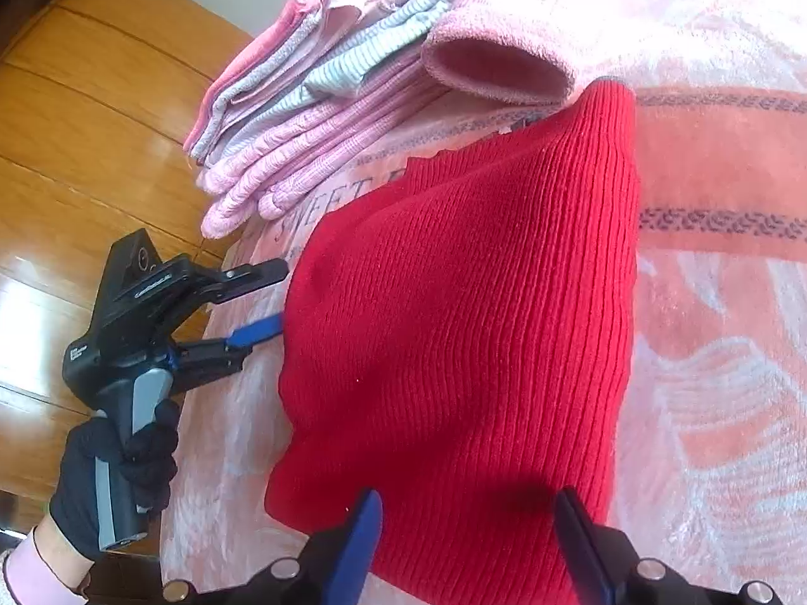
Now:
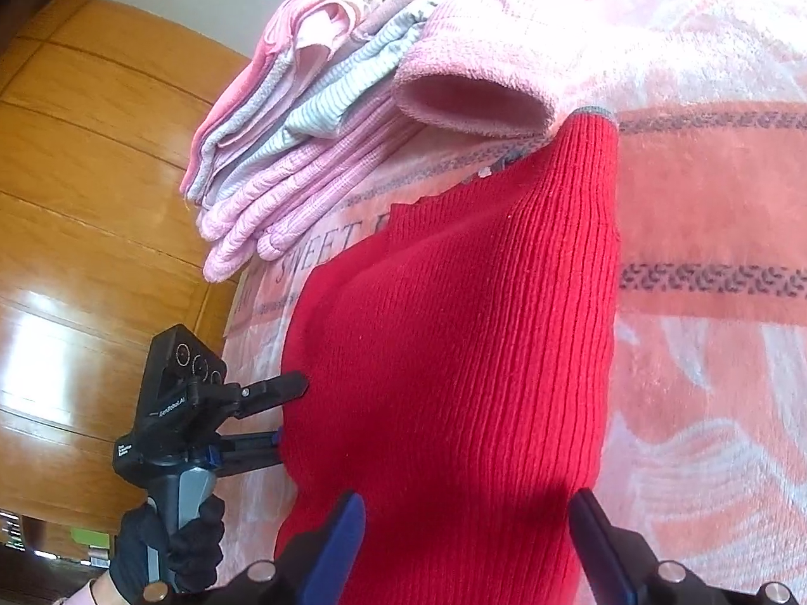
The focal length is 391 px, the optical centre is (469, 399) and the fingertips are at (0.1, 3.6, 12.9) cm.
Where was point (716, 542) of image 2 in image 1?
[742, 450]
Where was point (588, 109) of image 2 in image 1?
[610, 77]
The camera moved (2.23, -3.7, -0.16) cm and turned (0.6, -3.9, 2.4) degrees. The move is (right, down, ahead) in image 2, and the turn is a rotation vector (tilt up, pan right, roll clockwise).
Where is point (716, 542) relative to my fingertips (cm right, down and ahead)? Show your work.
In image 1: (742, 450)
Lens distortion: too large to triangulate
Estimated depth ≈ 11.7 cm
Right of the camera ≈ 9.2 cm
Down from the camera ≈ 5.3 cm
Offset = (right, down, depth) − fingertips = (9.2, 5.3, 11.7) − (0.1, 3.6, 12.9) = (9.1, 1.7, -1.2) cm
Would the fingertips close on that exact spot? no
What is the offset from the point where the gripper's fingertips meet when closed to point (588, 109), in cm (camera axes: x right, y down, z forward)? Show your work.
In image 1: (610, 77)
Lens distortion: too large to triangulate
Estimated depth ≈ 15.5 cm
Right of the camera ≈ 6.2 cm
Down from the camera ≈ -15.2 cm
Offset = (right, down, depth) − fingertips = (6.2, -15.2, 15.5) − (0.1, 3.6, 12.9) = (6.1, -18.8, 2.6) cm
Would the fingertips close on that exact spot? no
